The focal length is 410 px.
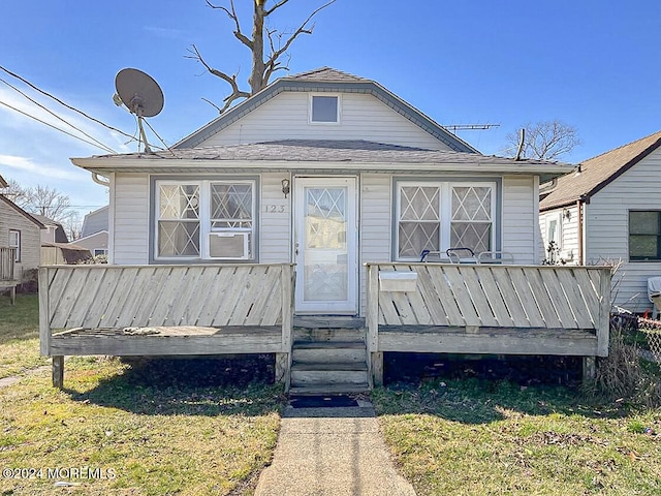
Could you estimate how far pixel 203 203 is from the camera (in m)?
6.58

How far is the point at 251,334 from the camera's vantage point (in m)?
4.95

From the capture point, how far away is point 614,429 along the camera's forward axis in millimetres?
3762

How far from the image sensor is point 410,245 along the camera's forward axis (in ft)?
22.1

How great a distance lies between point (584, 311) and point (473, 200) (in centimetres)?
248

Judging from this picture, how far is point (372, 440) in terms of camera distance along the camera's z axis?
11.6 ft

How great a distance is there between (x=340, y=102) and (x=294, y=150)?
222 cm

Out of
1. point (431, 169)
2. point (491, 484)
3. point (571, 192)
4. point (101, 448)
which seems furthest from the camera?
point (571, 192)

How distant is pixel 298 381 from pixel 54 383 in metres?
2.99

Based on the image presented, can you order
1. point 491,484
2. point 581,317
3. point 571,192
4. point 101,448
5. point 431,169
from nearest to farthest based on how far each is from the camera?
point 491,484
point 101,448
point 581,317
point 431,169
point 571,192

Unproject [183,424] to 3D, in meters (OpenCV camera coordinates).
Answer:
(-1.40, 1.68, 3.88)

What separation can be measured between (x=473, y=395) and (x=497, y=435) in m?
1.09

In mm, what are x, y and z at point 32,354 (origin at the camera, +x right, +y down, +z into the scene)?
(-4949, 1776, 6750)

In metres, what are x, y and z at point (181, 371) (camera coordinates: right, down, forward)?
(-2.13, 1.76, 5.79)

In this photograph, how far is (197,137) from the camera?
8945 millimetres

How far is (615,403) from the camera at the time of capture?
4410mm

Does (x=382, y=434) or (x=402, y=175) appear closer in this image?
(x=382, y=434)

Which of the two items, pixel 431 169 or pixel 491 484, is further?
pixel 431 169

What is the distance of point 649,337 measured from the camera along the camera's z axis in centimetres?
625

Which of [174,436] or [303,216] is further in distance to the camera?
[303,216]

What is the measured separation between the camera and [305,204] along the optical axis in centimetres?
661

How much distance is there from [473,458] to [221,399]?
2712 mm

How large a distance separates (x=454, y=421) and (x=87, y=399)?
4.00 metres
